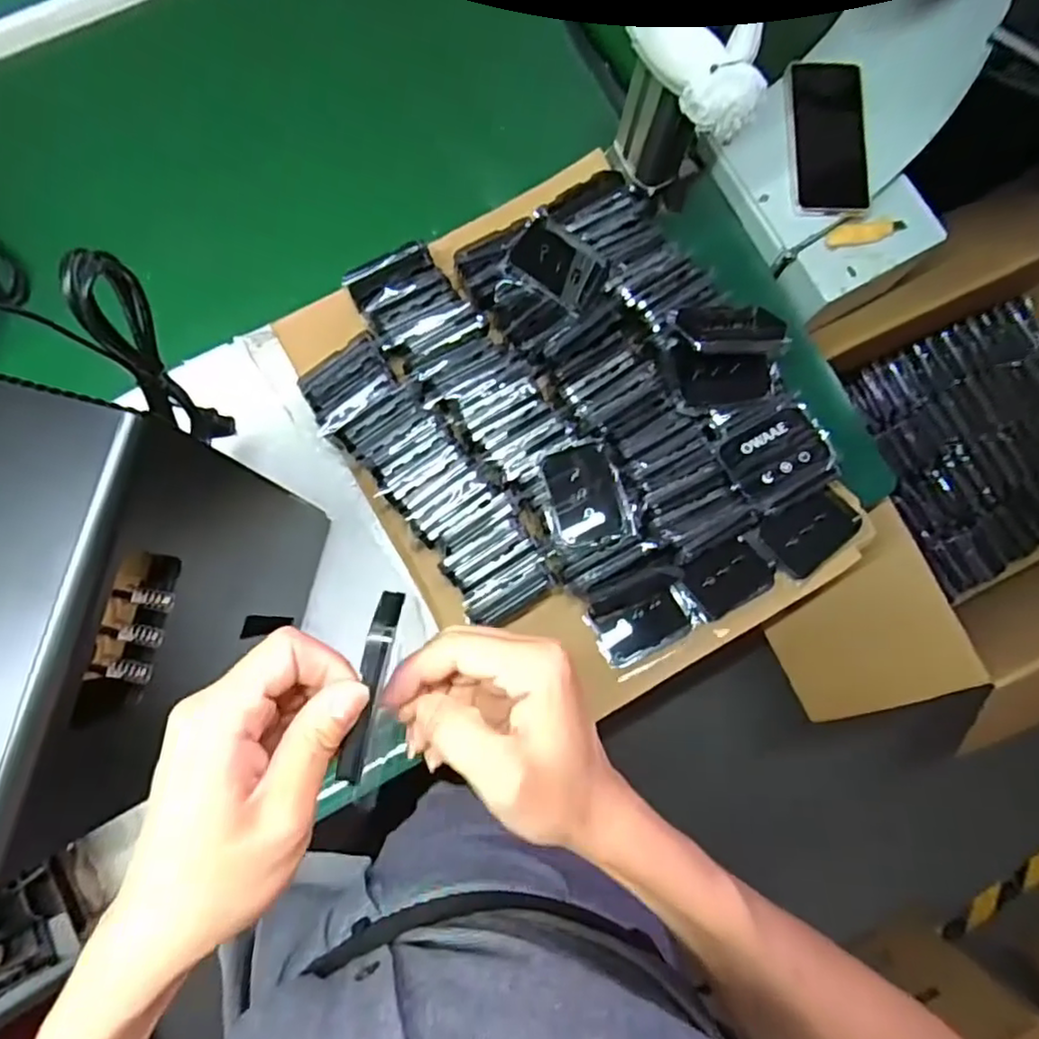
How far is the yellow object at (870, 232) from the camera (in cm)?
67.4
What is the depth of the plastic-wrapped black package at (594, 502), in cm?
56.8
